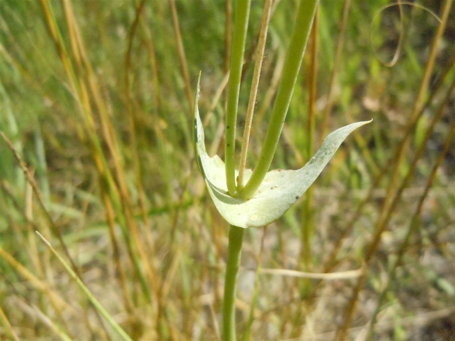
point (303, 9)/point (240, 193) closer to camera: point (303, 9)
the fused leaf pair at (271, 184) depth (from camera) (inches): 6.8
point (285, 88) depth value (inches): 5.9
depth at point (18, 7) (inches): 9.0
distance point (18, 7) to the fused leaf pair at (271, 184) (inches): 4.8
